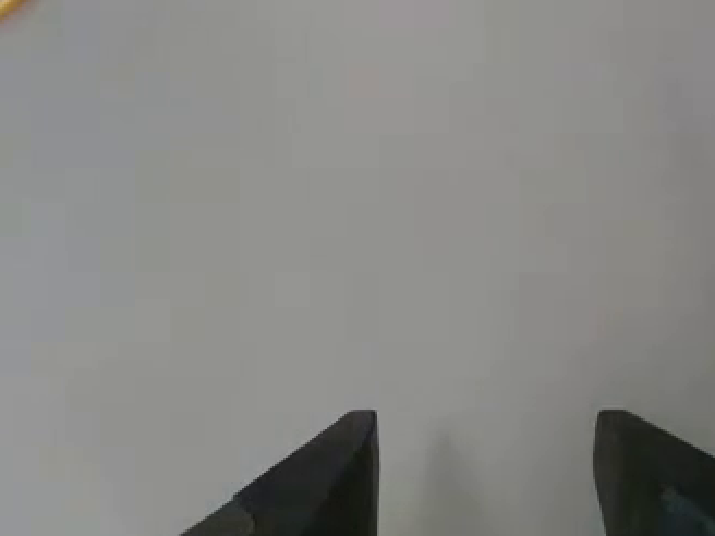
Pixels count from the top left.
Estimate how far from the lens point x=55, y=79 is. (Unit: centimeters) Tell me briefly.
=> From where the picture was taken, point x=55, y=79 is about 20.0cm away.
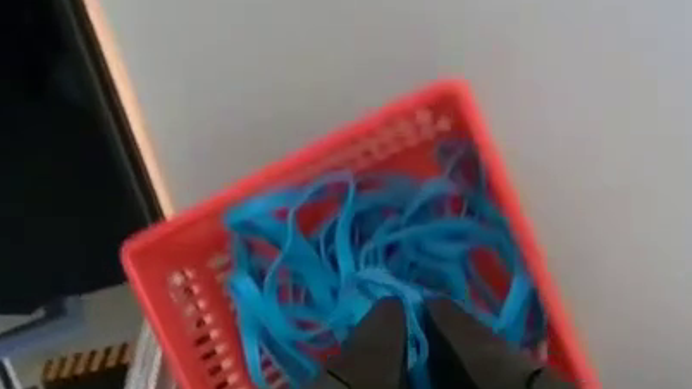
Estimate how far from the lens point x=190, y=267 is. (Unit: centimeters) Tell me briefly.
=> From where the picture was taken, point x=190, y=267 is about 24.8cm away.
